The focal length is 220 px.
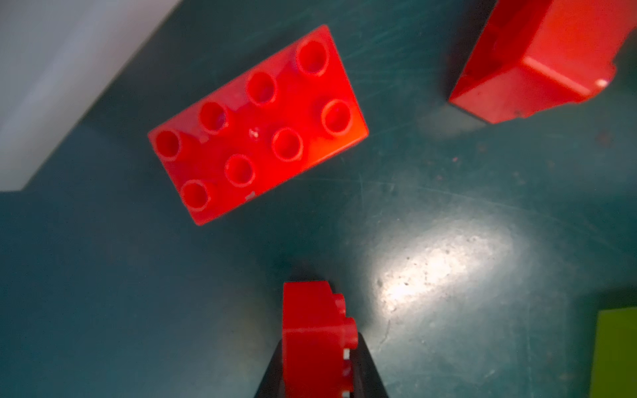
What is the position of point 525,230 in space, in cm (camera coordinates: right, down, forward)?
(8.5, 0.8, 9.0)

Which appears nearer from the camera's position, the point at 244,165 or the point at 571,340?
the point at 244,165

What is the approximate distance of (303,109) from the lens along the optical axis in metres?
0.07

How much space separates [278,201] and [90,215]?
3.24 inches

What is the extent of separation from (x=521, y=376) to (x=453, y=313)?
4.6 cm

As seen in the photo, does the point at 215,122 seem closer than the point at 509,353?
Yes

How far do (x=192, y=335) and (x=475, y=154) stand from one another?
14.3cm

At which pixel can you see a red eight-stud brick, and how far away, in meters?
(259,123), 0.076 meters

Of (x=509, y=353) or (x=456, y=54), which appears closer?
(x=456, y=54)

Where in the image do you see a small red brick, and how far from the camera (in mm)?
(310,324), 70 mm

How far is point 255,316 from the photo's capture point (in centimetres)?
10.2

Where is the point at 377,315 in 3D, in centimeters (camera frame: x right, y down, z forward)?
(2.7, 4.5, 10.0)

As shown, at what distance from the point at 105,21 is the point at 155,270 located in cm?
9.2

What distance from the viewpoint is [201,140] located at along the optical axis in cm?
7.9

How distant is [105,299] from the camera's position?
0.10m

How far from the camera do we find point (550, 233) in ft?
0.29

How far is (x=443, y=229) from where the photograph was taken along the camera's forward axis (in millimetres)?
91

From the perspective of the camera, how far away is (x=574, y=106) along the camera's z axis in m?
0.08

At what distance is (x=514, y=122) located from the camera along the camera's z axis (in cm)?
8.2
